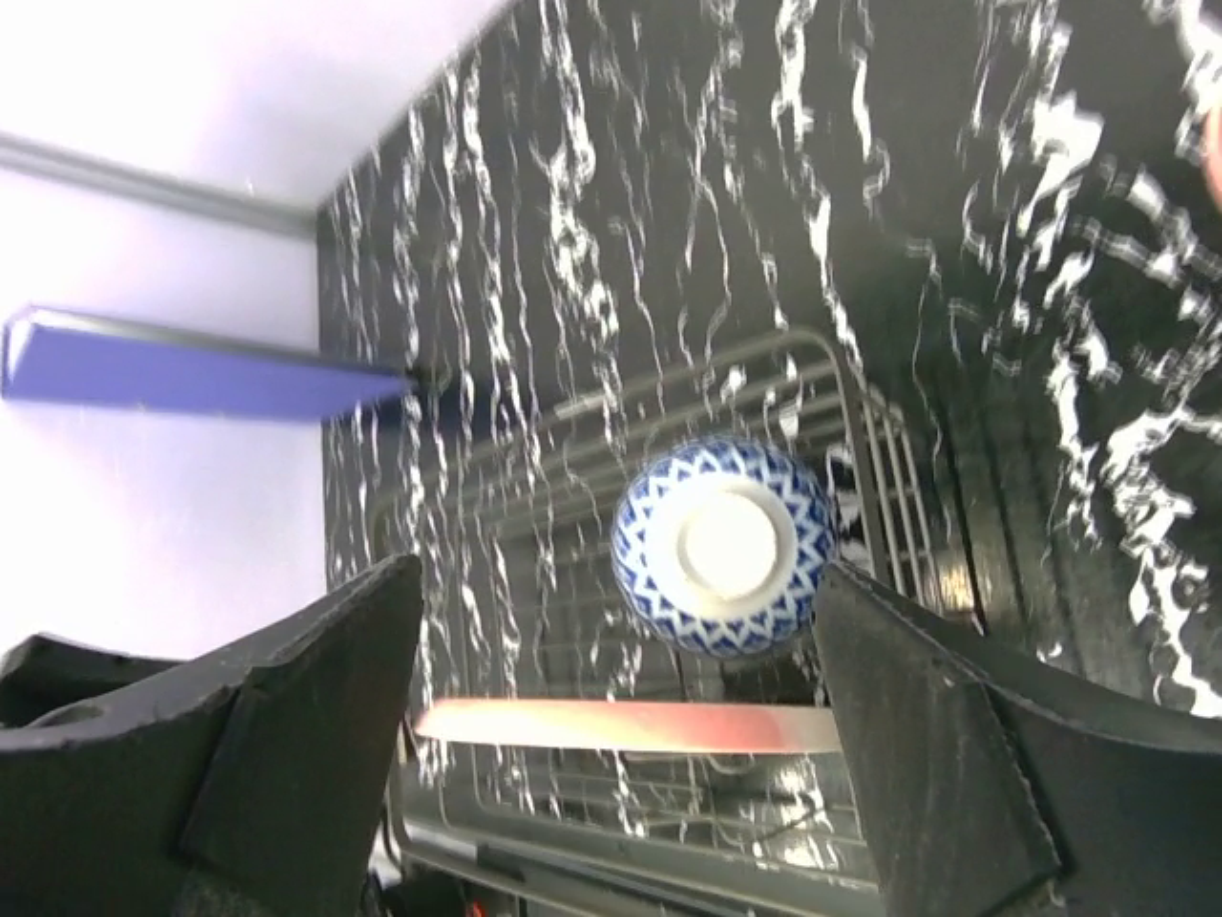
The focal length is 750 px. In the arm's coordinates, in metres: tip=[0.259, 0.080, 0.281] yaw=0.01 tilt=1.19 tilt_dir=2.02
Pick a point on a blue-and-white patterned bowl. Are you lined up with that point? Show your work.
Blue-and-white patterned bowl: at (722, 539)
Where the gripper would land if lowered straight down: (1057, 557)
Gap right in the image ~ -0.104 m
Gap up in the image ~ 0.010 m
Image right, in the arm's axes = (cos(yaw), sin(yaw)) = (cos(0.01), sin(0.01)) = (1.000, 0.010)
Image up, in the arm's axes = (-sin(yaw), cos(yaw)) = (-0.010, 1.000)
Move = gap right * image right + gap up * image up = -0.104 * (1.000, 0.010) + 0.010 * (-0.010, 1.000) = (-0.104, 0.009) m
New position = tip + move = (0.259, 0.080) + (-0.104, 0.009) = (0.155, 0.089) m
Length of the move = sqrt((-0.104)**2 + 0.009**2) = 0.104 m
Lined up (within 0.02 m)? 0.104 >= 0.02, so no
